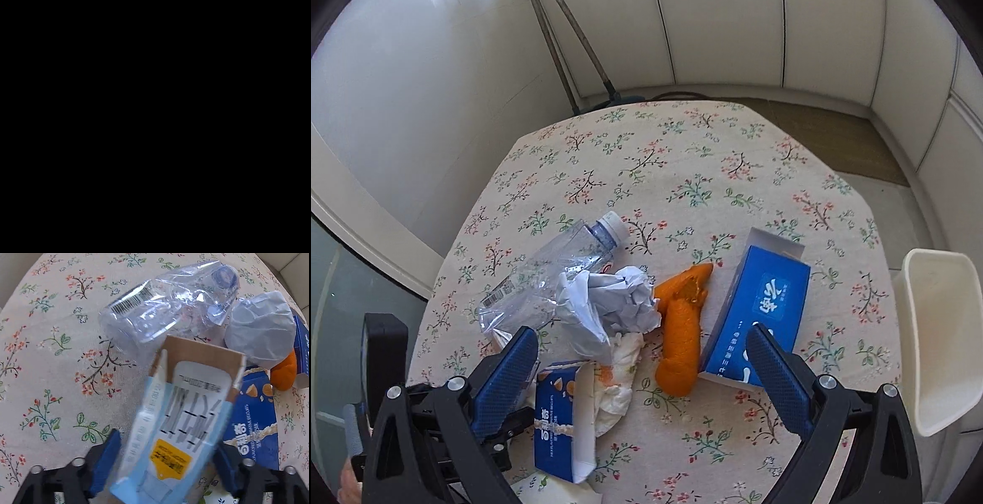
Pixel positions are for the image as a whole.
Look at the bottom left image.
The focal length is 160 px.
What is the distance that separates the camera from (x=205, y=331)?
0.516ft

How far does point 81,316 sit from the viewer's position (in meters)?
0.142

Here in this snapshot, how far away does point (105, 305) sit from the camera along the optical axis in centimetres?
14.9

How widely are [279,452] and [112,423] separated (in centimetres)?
21.4

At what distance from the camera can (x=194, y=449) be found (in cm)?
8.0

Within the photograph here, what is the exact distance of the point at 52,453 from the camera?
0.110 meters

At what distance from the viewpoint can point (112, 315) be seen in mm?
101

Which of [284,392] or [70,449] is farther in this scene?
[284,392]

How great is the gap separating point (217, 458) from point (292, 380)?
150 mm

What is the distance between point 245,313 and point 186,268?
0.076 m

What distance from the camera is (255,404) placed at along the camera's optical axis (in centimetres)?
10.7

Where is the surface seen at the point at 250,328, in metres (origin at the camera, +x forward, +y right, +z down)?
(0.106, 0.078, -0.044)

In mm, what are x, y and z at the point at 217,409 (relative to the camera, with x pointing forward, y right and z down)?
(80, 35, 17)

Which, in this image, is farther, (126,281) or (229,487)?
(126,281)

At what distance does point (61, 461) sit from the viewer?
0.109m

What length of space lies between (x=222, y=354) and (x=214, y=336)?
0.298ft

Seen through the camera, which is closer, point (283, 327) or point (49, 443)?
point (283, 327)

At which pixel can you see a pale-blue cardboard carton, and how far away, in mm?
(164, 435), 90 mm
